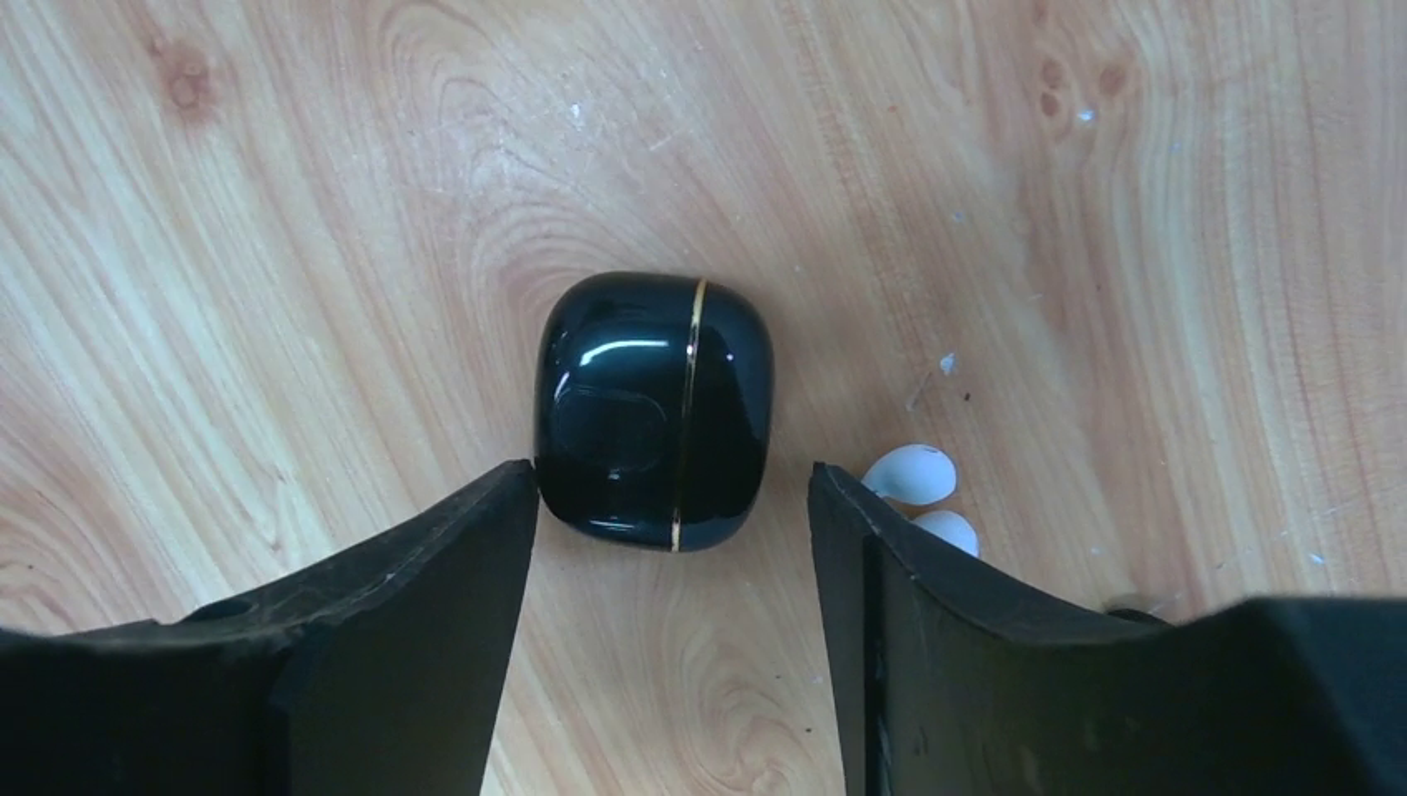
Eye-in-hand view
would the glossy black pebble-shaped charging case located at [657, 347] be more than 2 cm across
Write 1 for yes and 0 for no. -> 1
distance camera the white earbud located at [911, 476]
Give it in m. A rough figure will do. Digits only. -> 0.14
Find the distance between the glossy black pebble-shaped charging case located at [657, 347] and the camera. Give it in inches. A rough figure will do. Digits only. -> 5
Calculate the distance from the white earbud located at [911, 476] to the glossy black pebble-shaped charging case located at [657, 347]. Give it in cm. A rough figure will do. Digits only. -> 6
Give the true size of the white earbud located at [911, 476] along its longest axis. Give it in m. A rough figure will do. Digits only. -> 0.02
